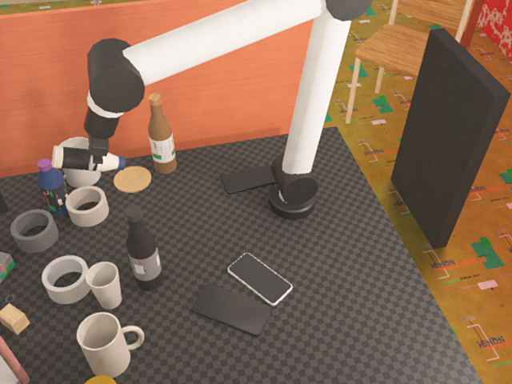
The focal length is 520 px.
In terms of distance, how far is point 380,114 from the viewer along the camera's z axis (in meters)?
3.086

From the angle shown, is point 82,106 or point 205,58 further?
point 82,106

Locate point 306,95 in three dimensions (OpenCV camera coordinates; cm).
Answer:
(10.4, -20.1, 107.5)

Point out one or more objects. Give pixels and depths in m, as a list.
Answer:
- cup [102, 278]: 1.106 m
- block [14, 318]: 1.050 m

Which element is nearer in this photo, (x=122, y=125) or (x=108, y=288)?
(x=108, y=288)

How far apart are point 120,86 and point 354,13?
0.436 m

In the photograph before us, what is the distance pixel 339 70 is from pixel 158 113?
7.745ft

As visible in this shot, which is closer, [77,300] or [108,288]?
[108,288]

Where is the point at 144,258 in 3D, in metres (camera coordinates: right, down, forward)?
(-0.229, 0.135, 1.061)

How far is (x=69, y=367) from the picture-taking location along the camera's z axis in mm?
1019

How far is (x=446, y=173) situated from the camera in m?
2.149

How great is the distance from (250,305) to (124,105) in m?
0.500

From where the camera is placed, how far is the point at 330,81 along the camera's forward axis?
3.442 ft

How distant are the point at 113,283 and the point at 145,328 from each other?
0.119 m

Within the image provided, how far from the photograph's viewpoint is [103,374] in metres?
0.988

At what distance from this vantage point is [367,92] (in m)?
3.249

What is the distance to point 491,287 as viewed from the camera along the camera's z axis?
7.307 ft

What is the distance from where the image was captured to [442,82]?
206.5 centimetres
